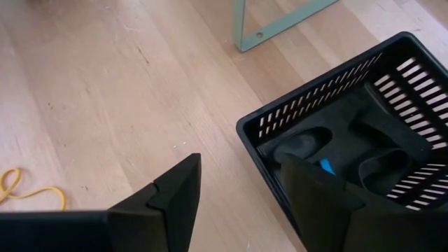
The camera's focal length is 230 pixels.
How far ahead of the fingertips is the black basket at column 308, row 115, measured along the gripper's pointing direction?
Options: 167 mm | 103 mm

103 mm

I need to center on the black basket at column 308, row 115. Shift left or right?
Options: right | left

right

